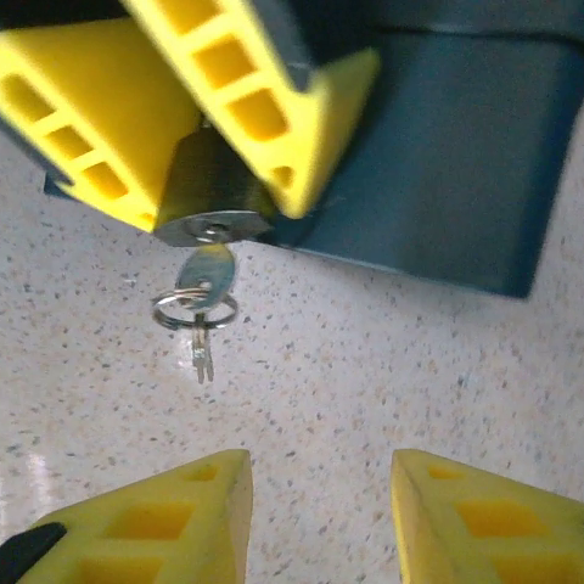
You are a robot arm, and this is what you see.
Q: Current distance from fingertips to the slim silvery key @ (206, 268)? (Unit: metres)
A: 0.059 metres
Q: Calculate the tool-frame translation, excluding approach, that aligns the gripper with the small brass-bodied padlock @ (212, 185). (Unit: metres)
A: 0.025 metres to the left; 0.046 metres up
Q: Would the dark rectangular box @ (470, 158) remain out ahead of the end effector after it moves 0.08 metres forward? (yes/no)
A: no
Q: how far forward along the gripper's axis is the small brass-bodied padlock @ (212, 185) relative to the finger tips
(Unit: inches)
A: 1.7 inches
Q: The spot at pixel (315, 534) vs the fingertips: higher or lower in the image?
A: lower
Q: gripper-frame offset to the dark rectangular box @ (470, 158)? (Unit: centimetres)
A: 3.7 centimetres to the right; 5.1 centimetres up; 5.2 centimetres forward
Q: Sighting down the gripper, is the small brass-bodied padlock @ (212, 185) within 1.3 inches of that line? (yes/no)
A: no
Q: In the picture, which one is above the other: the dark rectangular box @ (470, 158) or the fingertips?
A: the dark rectangular box @ (470, 158)
